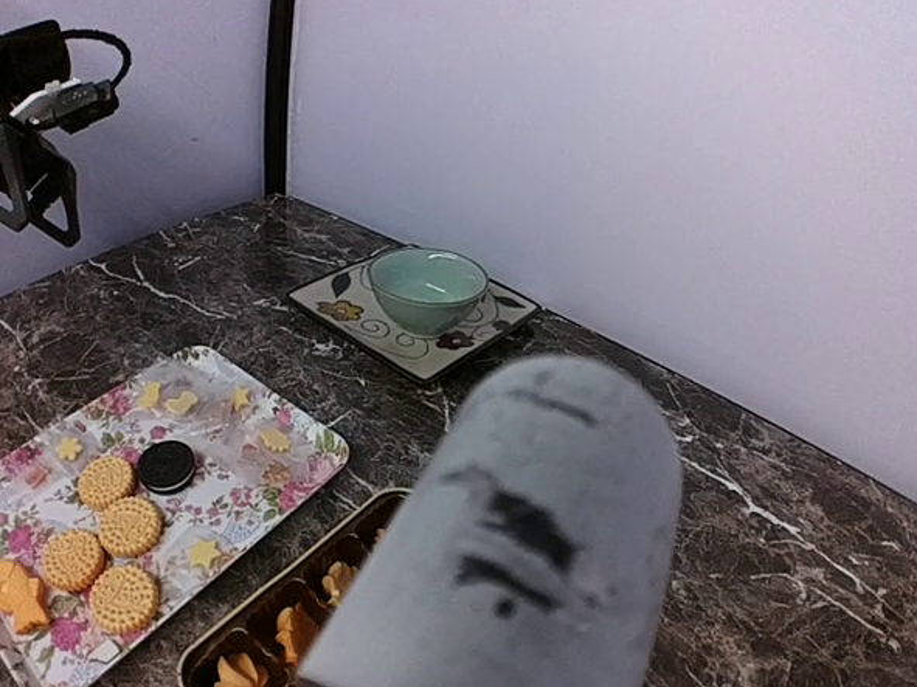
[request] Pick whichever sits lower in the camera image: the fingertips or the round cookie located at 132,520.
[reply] the fingertips
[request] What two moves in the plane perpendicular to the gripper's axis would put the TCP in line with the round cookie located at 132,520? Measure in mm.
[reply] left by 239; down by 133
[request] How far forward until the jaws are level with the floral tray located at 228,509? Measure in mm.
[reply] 200
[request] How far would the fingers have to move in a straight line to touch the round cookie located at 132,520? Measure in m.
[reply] 0.318
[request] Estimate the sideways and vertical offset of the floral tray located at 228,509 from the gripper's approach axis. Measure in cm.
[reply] left by 18.0; down by 14.7
